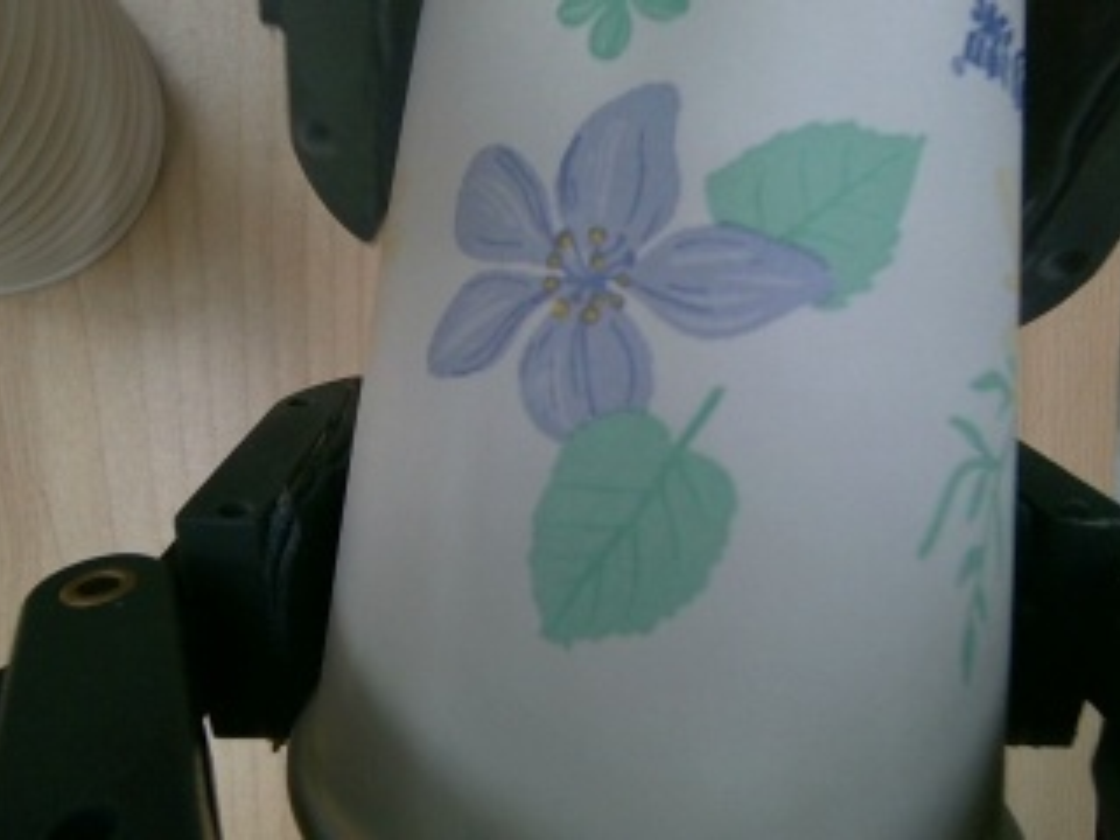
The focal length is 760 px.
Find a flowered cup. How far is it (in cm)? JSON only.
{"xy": [670, 645], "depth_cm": 4.4}
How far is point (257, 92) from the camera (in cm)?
15.9
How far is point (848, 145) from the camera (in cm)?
4.5
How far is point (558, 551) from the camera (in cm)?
4.6
